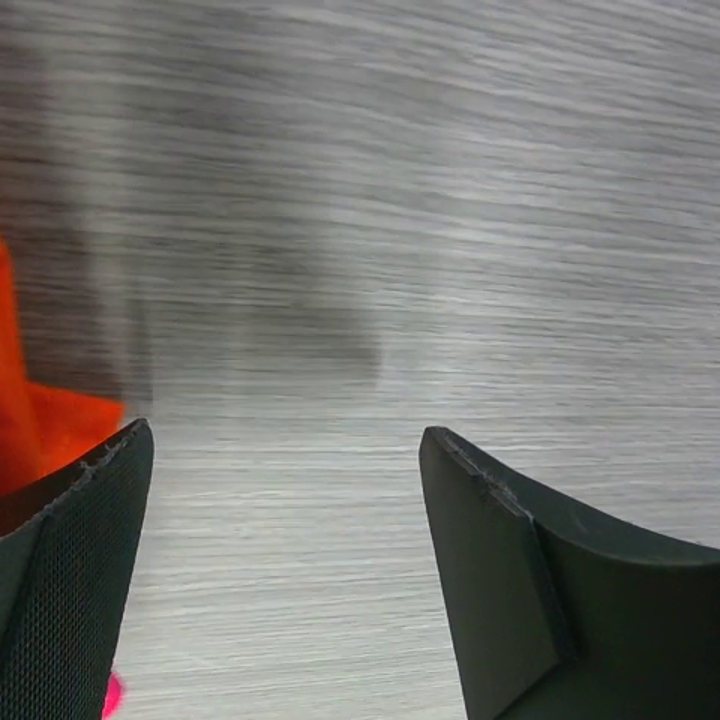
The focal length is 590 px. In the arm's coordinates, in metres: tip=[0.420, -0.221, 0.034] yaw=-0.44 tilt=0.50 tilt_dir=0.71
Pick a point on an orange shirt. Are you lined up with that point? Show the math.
Orange shirt: at (14, 428)
Where the gripper would land: (277, 400)
Error right in the picture ≈ -0.063 m
Error up in the picture ≈ 0.011 m, after correcting for the viewing angle (in raw pixels, the point is below the landing spot)
Picture right, in the arm's axes = (cos(yaw), sin(yaw)) = (cos(-0.44), sin(-0.44)) = (0.905, -0.426)
Picture up, in the arm's axes = (-sin(yaw), cos(yaw)) = (0.426, 0.905)
Move = error right × picture right + error up × picture up = -0.063 × (0.905, -0.426) + 0.011 × (0.426, 0.905) = (-0.052, 0.037) m
New position = tip + move = (0.420, -0.221) + (-0.052, 0.037) = (0.368, -0.184) m
Distance to move = √((-0.052)² + 0.037²) = 0.064 m
Lined up (within 0.02 m)? 0.064 ≥ 0.02, so no
